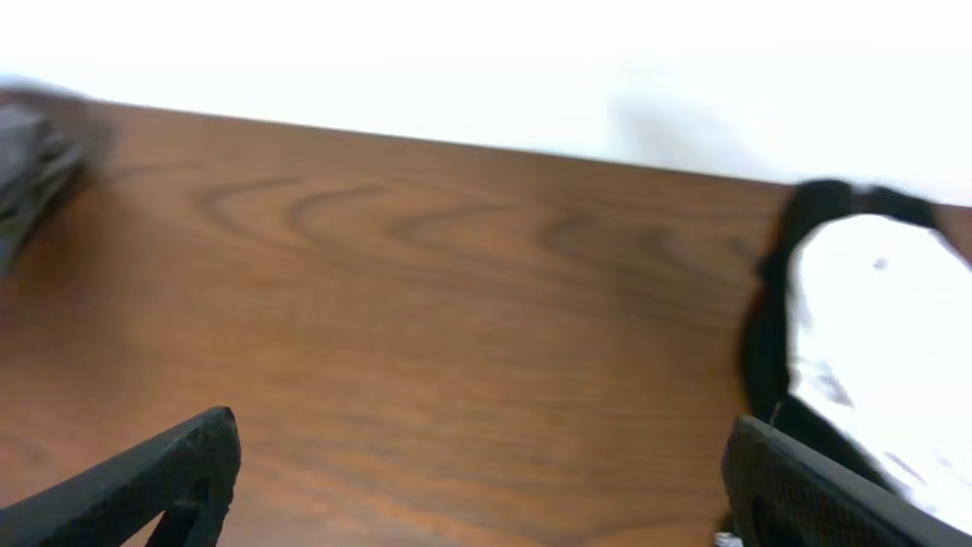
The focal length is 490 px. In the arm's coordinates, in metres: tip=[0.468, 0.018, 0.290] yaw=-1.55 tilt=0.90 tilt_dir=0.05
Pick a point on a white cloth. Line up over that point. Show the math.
White cloth: pixel (878, 306)
Going straight down, the gripper lands at: (498, 503)
Gap right in the picture ≈ 0.298 m
Gap up in the picture ≈ 0.138 m
Picture right, in the arm's axes = (cos(yaw), sin(yaw)) = (cos(-1.55), sin(-1.55)) = (0.021, -1.000)
Picture up, in the arm's axes = (-sin(yaw), cos(yaw)) = (1.000, 0.021)
Move = gap right × picture right + gap up × picture up = 0.298 × (0.021, -1.000) + 0.138 × (1.000, 0.021) = (0.144, -0.295) m
New position = tip + move = (0.468, 0.018) + (0.144, -0.295) = (0.612, -0.277) m
Distance to move = √(0.144² + (-0.295)²) = 0.328 m
Lined up before the move (within 0.02 m)? 0.328 ≥ 0.02, so no
